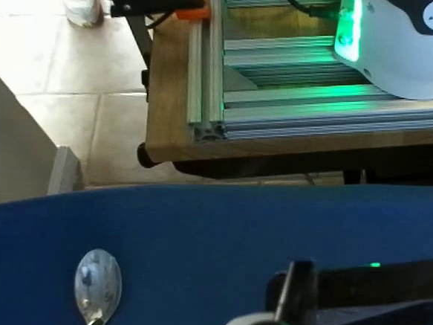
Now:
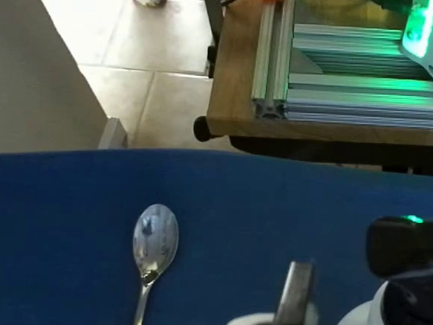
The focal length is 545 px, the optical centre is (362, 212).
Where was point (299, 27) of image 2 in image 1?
[229, 44]
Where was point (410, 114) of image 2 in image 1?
[350, 119]
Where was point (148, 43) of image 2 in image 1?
[90, 65]
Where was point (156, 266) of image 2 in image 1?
[101, 314]
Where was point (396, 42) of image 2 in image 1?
[329, 48]
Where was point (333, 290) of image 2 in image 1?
hidden
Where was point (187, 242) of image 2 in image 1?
[131, 284]
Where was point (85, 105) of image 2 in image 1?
[30, 137]
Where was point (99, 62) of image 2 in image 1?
[41, 90]
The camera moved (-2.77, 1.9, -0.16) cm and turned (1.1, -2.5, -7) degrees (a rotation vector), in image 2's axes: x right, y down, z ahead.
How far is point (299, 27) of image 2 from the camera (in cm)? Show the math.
In image 1: (229, 44)
Lens distortion: small
Corrected for the turn = (229, 44) rotated by (-1.1, 2.5, 7) degrees = (275, 44)
Parallax in x = 275 - 299 = -24 px
Pixels from centre = 275 - 362 = -87 px
Depth = (focal length * move right - pixels from centre * move ahead) / parallax = (545 * (-2.77) - (-87) * (-0.16)) / (-24) = (-1509.65 - 13.92) / (-24) = -1523.57 / (-24) = 63.5 cm
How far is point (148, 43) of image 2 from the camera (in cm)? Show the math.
In image 1: (90, 65)
Lens distortion: small
Corrected for the turn = (90, 65) rotated by (-1.1, 2.5, 7) degrees = (139, 49)
Parallax in x = 139 - 148 = -9 px, too small to triangulate
Estimated depth: about 166.7 cm
